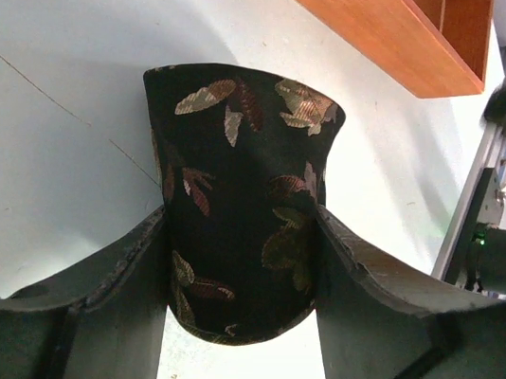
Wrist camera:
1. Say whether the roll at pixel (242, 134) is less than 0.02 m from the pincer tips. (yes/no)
No
